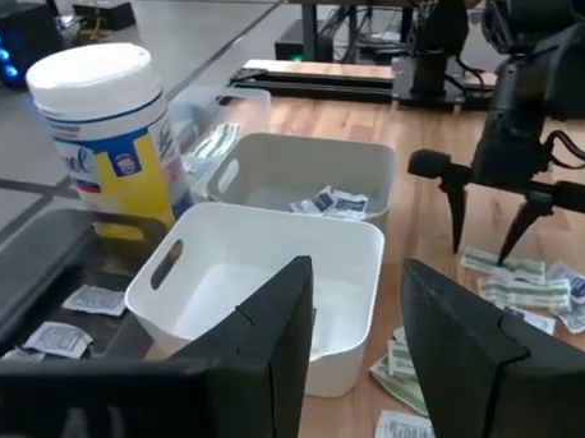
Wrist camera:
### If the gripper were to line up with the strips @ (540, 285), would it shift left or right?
right

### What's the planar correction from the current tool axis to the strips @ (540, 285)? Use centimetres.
right by 20.7, down by 15.6

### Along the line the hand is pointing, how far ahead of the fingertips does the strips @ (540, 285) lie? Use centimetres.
26.8

